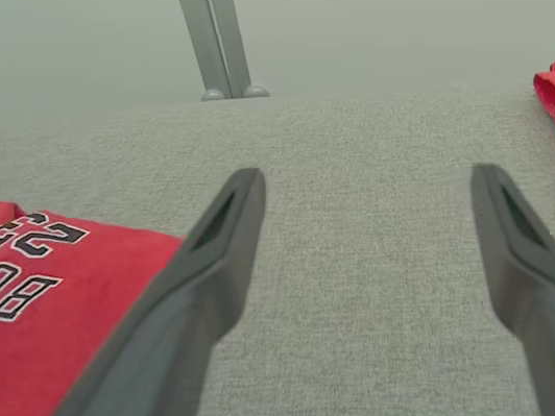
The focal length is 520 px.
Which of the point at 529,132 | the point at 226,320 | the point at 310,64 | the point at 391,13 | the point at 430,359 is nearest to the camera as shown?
the point at 226,320

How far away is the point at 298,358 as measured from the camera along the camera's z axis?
23.3 cm

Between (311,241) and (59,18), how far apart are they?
670 millimetres

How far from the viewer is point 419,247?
266mm

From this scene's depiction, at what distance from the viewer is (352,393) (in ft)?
0.71

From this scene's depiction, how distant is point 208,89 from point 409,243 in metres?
0.61

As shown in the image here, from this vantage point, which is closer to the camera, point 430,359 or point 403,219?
point 430,359

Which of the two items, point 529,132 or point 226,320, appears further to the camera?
point 529,132

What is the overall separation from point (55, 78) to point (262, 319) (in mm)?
731

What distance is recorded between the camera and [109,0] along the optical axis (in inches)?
29.57

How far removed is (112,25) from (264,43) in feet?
0.74

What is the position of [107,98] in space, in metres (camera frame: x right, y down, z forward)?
(-0.269, -0.176, 0.852)

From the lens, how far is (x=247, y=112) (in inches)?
16.99

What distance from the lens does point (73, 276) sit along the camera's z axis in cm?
24.0

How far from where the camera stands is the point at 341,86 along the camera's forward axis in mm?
778

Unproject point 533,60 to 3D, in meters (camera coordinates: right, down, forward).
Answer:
(0.382, -0.217, 0.712)

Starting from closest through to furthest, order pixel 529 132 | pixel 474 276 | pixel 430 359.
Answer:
1. pixel 430 359
2. pixel 474 276
3. pixel 529 132

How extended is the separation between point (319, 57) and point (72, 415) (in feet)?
2.44

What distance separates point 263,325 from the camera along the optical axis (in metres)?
0.25

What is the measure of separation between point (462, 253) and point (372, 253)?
4.6cm

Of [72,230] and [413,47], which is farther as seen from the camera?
[413,47]

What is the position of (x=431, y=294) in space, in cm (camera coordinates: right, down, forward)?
(7.3, 4.1, 24.3)

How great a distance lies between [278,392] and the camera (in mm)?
223
